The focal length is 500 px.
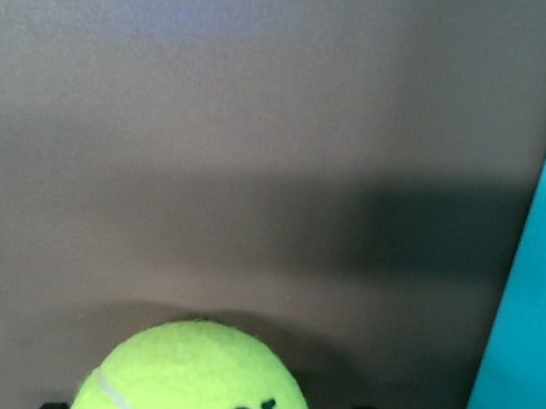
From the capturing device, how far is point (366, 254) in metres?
0.152

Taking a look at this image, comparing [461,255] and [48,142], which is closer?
[48,142]

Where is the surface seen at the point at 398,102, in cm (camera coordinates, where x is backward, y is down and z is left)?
(-14.3, -2.8, -3.5)

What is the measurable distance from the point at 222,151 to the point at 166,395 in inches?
2.64

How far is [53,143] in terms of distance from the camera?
13.5 centimetres

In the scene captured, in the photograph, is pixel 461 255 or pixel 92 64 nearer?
pixel 92 64

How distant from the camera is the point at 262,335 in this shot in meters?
0.154

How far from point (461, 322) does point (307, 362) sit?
0.168ft

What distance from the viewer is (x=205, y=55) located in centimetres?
13.5

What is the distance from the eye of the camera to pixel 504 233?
0.155 meters

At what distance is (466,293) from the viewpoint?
158mm

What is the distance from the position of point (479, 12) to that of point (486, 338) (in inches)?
3.91

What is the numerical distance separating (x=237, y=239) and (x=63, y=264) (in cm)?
5.2

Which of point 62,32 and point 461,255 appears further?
point 461,255

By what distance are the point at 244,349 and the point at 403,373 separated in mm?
66

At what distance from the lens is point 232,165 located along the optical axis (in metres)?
0.142

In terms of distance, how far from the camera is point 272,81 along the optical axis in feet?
0.453

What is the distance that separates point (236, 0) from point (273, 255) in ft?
0.233

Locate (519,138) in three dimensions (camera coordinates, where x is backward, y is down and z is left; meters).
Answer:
(-0.149, -0.019, -0.071)

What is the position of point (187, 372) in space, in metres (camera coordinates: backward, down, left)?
(-0.112, 0.039, 0.020)

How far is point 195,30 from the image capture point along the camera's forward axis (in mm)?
133
